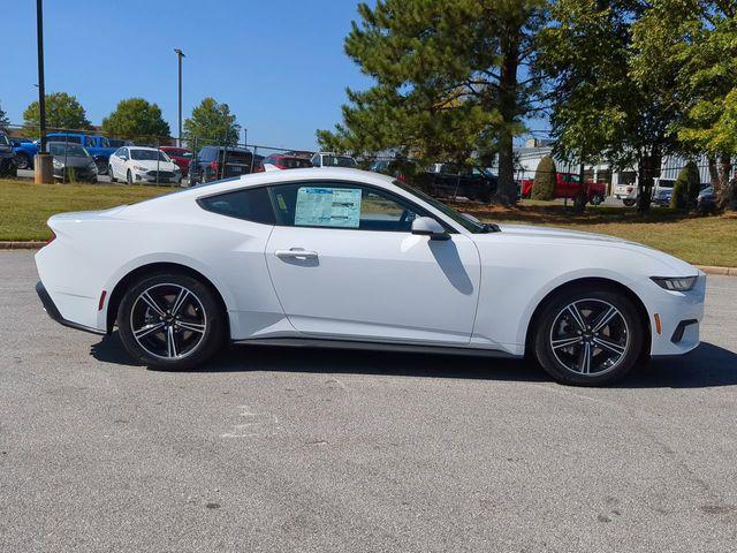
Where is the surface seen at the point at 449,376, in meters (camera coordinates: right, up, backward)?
(0.61, -0.74, -5.14)

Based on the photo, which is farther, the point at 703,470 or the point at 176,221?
the point at 176,221

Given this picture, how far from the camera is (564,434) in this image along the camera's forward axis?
402 cm

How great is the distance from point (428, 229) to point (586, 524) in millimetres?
2283

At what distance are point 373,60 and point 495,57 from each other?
12.0 ft

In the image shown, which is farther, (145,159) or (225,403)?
(145,159)

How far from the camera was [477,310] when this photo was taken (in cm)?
479

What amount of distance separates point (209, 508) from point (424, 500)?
98 cm

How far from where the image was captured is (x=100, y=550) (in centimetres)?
272

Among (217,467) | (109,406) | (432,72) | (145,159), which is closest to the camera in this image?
(217,467)

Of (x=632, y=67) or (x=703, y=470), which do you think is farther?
(x=632, y=67)

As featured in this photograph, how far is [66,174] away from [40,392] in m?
23.0

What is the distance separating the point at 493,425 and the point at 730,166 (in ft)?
72.8

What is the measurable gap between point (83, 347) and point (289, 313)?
1976mm

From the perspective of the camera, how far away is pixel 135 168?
26.1m

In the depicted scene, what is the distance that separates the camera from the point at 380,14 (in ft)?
71.9

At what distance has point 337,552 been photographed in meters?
2.74

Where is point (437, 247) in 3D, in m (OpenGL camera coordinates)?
(0.48, 0.20, -4.79)

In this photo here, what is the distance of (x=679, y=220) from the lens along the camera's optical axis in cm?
2206

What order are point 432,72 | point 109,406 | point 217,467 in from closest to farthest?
point 217,467 → point 109,406 → point 432,72

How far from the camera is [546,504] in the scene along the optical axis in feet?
10.4

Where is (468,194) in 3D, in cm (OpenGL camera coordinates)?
(446, 369, -3080)

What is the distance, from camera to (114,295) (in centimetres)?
499
